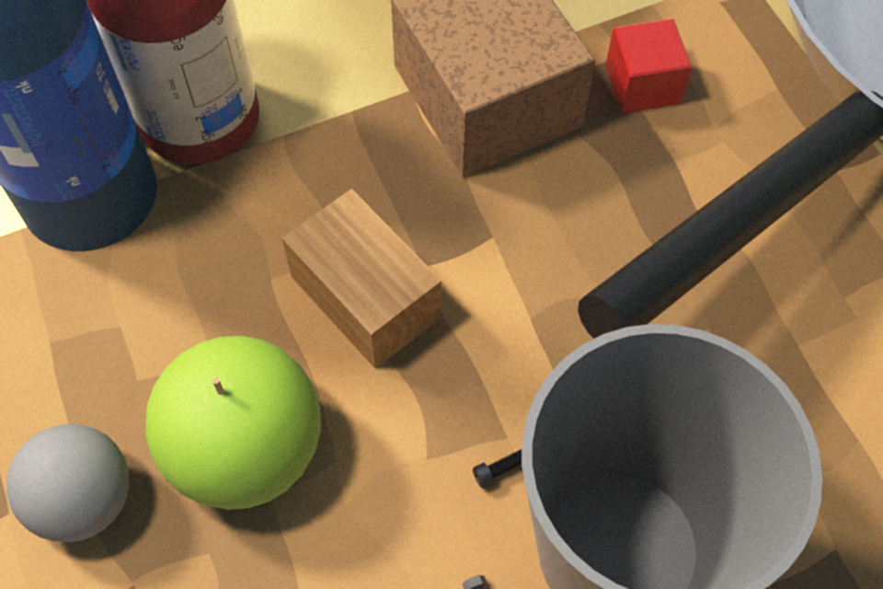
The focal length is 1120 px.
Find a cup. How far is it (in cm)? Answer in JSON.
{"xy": [668, 466], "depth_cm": 41.4}
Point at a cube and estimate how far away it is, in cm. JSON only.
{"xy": [647, 65], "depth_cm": 49.2}
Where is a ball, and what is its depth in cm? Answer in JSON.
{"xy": [67, 482], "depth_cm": 39.2}
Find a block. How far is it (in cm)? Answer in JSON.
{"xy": [363, 277], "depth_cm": 43.8}
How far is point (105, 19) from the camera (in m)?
0.424
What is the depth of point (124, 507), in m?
0.430
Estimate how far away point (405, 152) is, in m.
0.505
